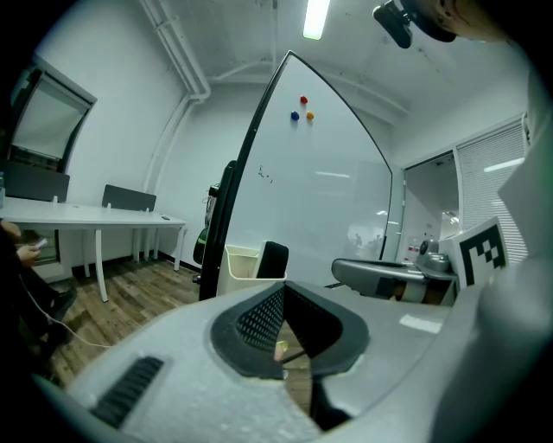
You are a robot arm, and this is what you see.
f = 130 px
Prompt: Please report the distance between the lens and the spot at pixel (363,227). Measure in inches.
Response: About 24.8 in

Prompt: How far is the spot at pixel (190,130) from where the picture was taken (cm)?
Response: About 172.5 cm

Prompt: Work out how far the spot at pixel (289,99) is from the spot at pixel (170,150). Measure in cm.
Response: About 240.8 cm

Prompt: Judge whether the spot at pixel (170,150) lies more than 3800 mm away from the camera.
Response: Nope

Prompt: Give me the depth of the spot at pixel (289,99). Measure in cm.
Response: About 31.3 cm

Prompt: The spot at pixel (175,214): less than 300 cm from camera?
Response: Yep

